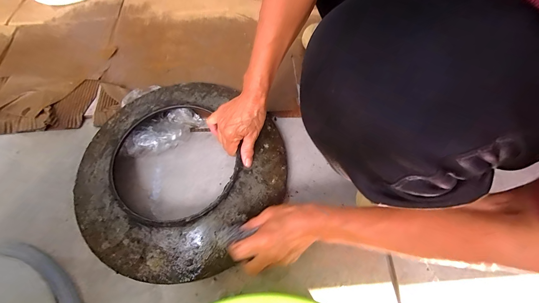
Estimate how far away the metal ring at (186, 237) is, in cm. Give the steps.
Opposite edges: (74, 185), (287, 185)
Actual size ≈ 37.9 cm
Size in pixels = 287 − 74 = 213 px
Focal length ≈ 250 px
Depth = focal length × actual size ÷ size in pixels = 250 × 37.9 ÷ 213 = 44.5 cm
